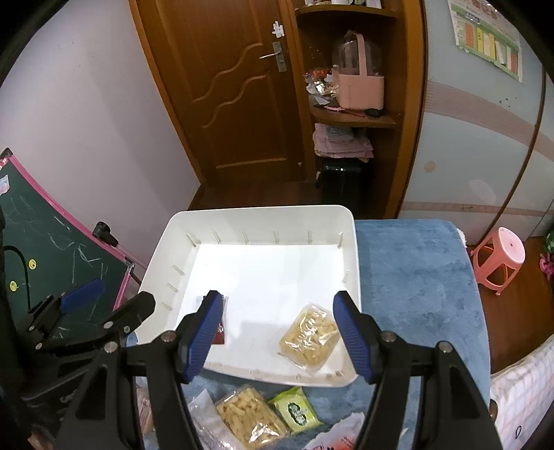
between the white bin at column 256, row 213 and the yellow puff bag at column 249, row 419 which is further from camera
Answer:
the white bin
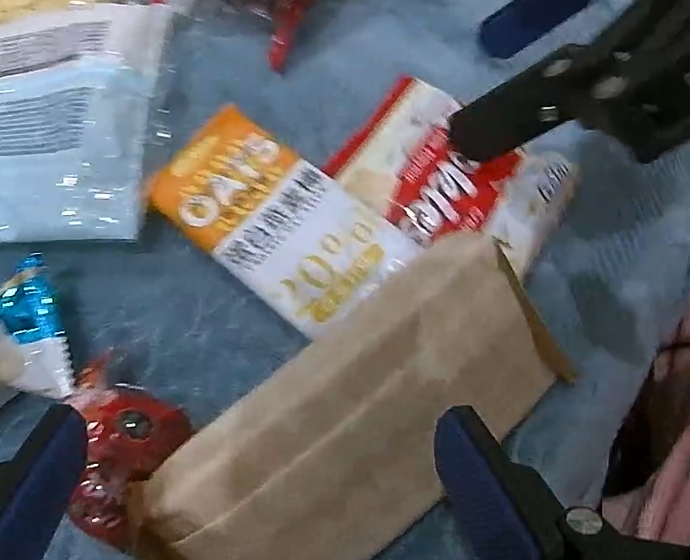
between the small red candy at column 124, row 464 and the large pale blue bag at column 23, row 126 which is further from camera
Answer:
the large pale blue bag
